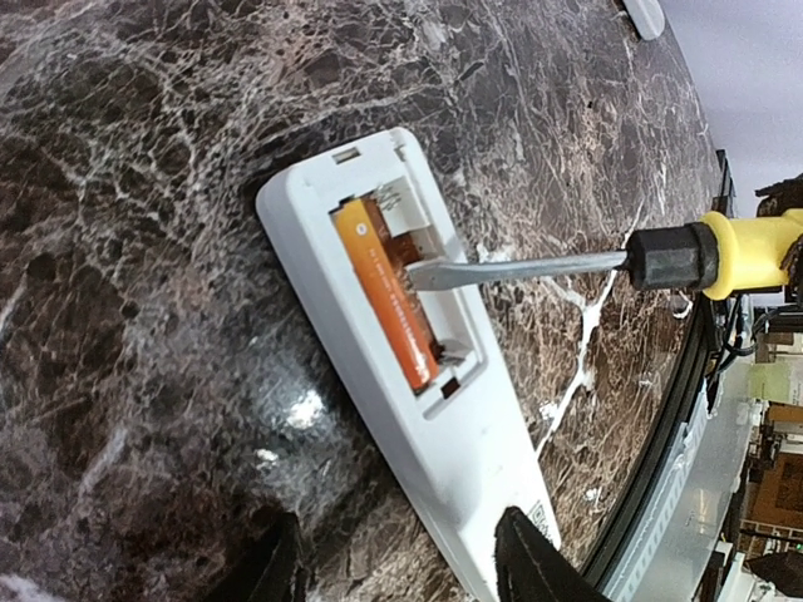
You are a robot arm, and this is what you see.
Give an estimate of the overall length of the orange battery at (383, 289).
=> about 4.3 centimetres
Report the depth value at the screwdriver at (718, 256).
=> about 7.0 centimetres
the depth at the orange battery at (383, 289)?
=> about 8.8 centimetres
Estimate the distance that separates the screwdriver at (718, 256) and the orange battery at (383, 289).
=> about 7.1 centimetres
